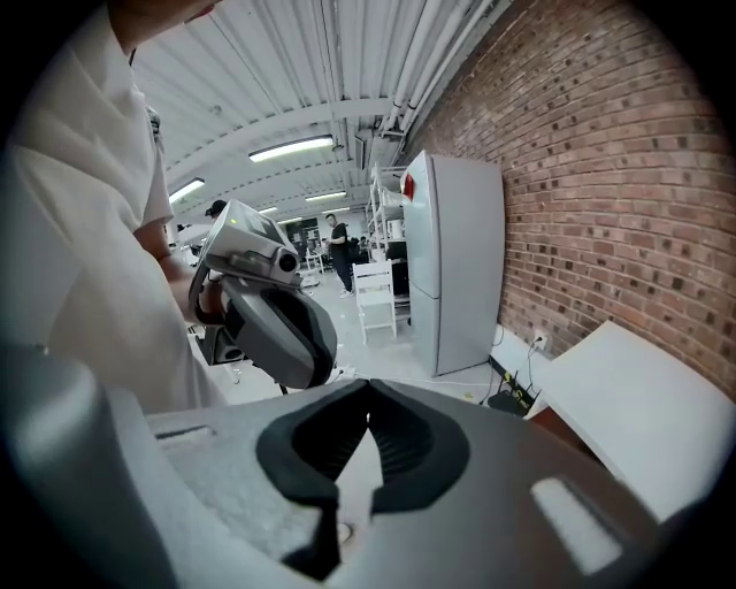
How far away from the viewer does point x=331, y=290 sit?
Somewhere near 382 cm.

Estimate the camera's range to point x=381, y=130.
Somewhere near 199 cm.

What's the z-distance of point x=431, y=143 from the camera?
Close to 133 cm.

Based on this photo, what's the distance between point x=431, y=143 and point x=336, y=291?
It comes to 303 cm.

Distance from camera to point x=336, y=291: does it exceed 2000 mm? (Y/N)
Y.

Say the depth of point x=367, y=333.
206 cm from the camera.

